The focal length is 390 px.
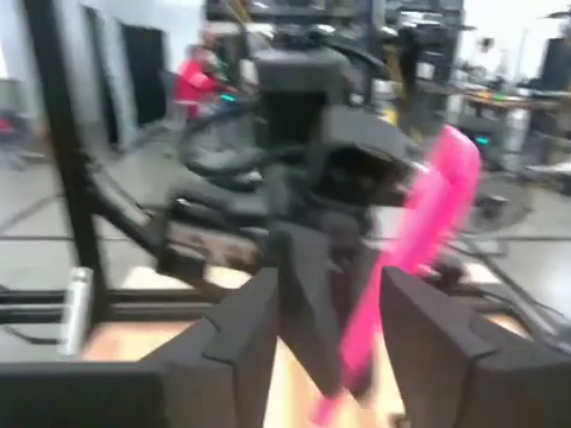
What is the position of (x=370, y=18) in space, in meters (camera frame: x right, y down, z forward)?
(0.200, -0.458, 0.895)

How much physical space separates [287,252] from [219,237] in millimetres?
46

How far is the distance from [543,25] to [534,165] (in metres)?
1.656

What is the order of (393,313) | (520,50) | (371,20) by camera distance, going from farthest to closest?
(520,50)
(371,20)
(393,313)

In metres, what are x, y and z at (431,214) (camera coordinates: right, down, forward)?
(0.049, 0.000, 0.129)

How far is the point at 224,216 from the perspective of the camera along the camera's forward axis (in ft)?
0.728

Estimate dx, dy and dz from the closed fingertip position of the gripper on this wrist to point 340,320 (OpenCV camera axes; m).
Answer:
(0.013, 0.031, 0.072)

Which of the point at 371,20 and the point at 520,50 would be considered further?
the point at 520,50

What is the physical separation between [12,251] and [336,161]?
119.62 inches

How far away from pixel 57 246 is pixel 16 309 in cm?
227.9

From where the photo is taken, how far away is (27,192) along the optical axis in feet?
12.128

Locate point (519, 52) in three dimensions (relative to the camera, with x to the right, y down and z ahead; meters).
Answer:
(2.885, -1.987, 4.654)

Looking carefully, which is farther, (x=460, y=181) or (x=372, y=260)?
(x=372, y=260)

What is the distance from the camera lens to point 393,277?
9.5 centimetres

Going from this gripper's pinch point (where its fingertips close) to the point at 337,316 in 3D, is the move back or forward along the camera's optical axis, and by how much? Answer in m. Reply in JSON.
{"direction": "forward", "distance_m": 0.061}

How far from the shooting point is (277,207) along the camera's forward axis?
21.4cm

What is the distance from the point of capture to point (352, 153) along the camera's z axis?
21.2cm

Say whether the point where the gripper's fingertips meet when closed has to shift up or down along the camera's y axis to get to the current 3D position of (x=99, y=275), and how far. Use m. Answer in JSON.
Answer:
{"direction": "down", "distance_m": 0.081}

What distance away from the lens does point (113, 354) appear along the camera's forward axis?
591mm

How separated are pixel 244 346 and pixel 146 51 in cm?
594.5

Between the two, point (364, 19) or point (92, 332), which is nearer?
point (92, 332)

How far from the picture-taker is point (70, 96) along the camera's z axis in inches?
20.89

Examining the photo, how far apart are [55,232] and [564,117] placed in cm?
519.7

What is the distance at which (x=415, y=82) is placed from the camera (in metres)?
1.245

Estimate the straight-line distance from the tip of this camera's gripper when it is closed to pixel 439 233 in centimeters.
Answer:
4.6

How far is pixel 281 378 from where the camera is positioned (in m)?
0.550

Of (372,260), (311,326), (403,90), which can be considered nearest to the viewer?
(311,326)
